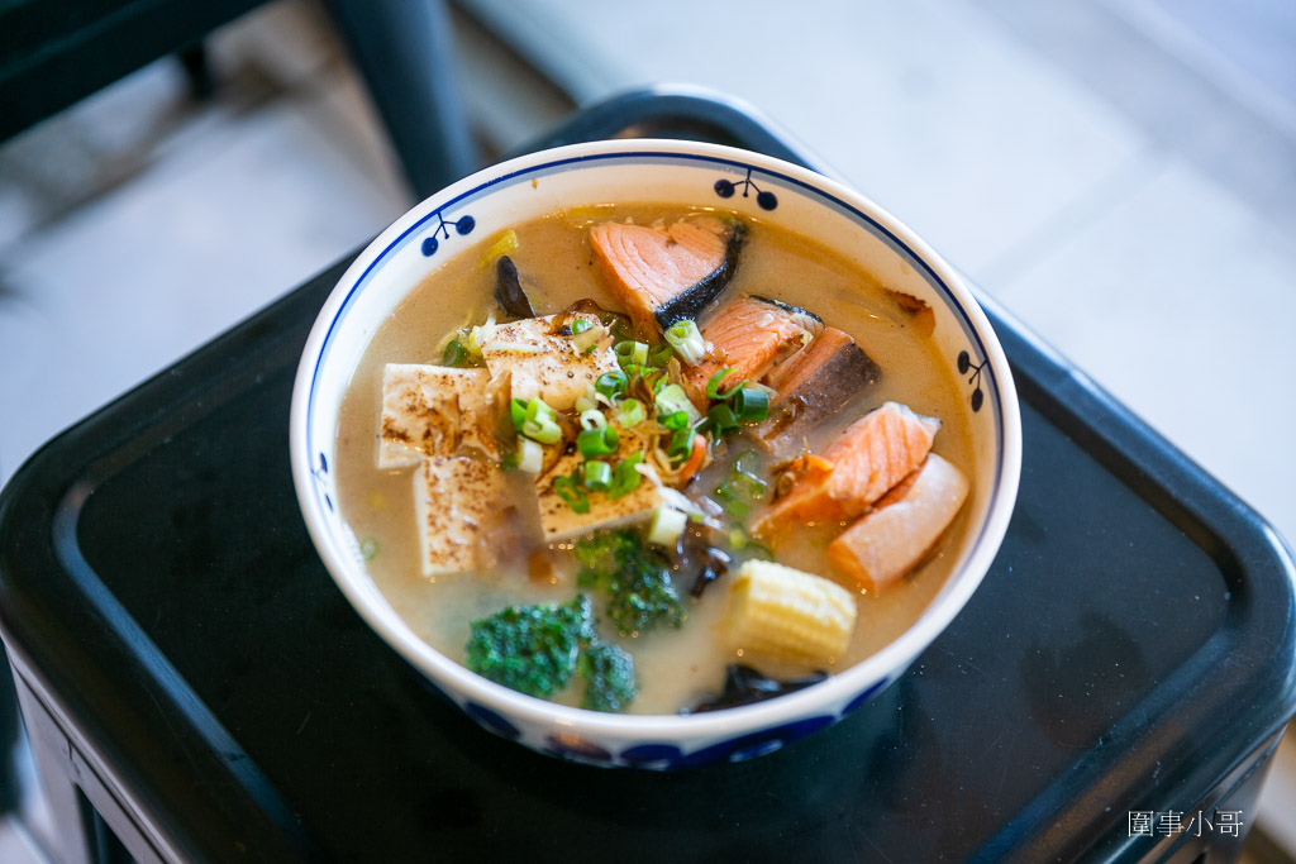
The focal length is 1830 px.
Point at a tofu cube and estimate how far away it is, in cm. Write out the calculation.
Pixel: (454, 511)
Endpoints: (446, 573), (463, 456)
Size in pixels = sqrt((463 - 446)**2 + (573 - 456)**2) = 118 px
True size ~ 3.3 cm
Distance = focal length * true size / size in pixels = 1830 * 3.3 / 118 = 51.2 cm
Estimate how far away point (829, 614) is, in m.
0.479
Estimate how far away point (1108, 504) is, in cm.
55.0
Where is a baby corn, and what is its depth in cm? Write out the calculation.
Pixel: (790, 614)
Endpoints: (732, 595), (851, 633)
Size in pixels = sqrt((851 - 732)**2 + (633 - 595)**2) = 125 px
True size ~ 3.3 cm
Distance = focal length * true size / size in pixels = 1830 * 3.3 / 125 = 48.3 cm
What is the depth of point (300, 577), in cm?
53.1
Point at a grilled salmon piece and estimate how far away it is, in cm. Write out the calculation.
Pixel: (857, 468)
Endpoints: (760, 531), (933, 418)
Size in pixels = sqrt((933 - 760)**2 + (531 - 418)**2) = 207 px
True size ~ 5.8 cm
Distance = focal length * true size / size in pixels = 1830 * 5.8 / 207 = 51.3 cm
